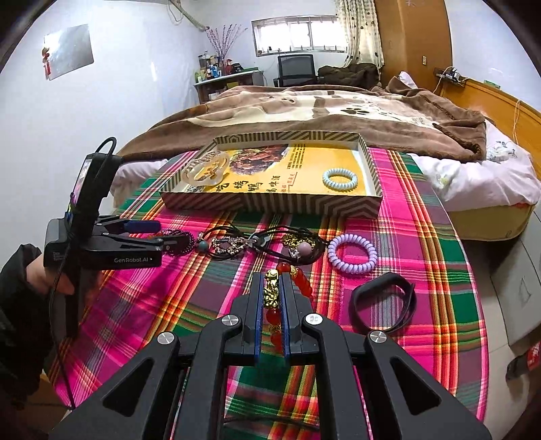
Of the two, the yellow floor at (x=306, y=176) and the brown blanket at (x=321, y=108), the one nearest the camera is the yellow floor.
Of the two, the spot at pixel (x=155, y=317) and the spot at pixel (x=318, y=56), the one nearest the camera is the spot at pixel (x=155, y=317).
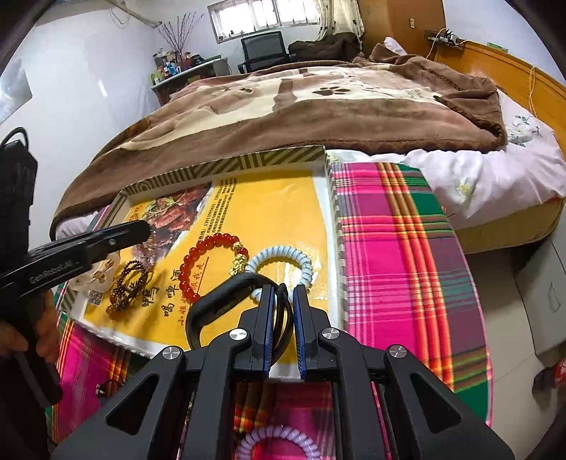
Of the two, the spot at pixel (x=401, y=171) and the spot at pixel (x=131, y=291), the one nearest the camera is the spot at pixel (x=131, y=291).
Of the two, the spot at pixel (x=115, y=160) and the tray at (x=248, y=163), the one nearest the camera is the tray at (x=248, y=163).
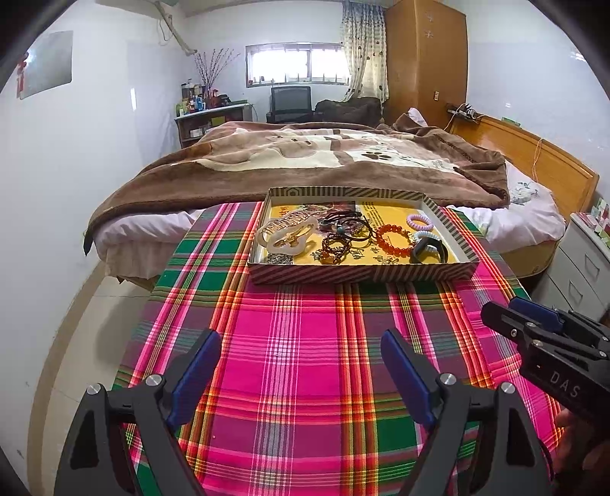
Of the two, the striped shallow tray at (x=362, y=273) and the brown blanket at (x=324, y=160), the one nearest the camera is the striped shallow tray.
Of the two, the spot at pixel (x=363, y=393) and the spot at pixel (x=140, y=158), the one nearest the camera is the spot at pixel (x=363, y=393).
